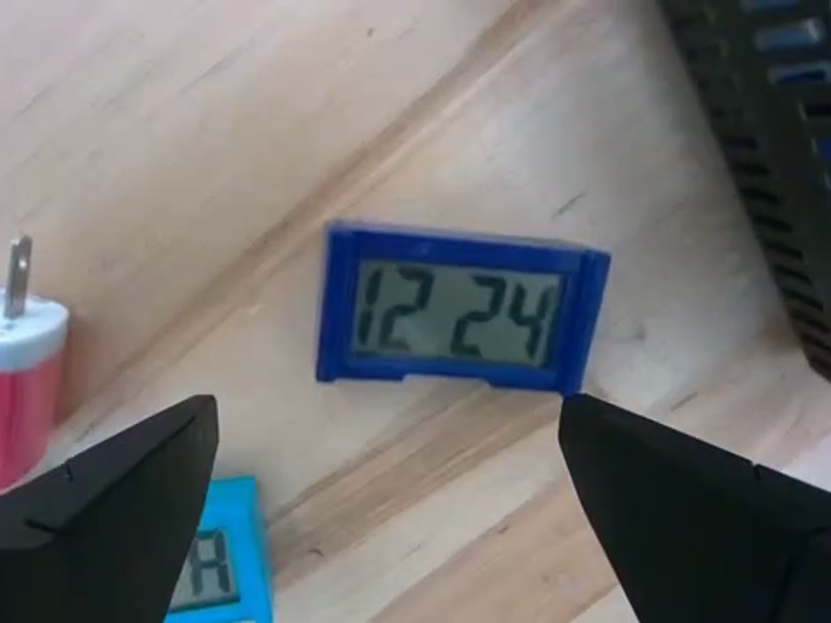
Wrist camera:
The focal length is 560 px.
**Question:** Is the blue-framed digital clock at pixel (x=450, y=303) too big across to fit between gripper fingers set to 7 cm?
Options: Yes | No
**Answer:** No

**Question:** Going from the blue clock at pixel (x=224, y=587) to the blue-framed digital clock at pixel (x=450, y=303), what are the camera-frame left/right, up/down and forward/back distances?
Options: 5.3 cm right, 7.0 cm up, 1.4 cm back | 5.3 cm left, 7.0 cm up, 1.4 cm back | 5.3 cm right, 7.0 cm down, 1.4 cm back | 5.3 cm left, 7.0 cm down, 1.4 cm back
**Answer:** 5.3 cm right, 7.0 cm up, 1.4 cm back

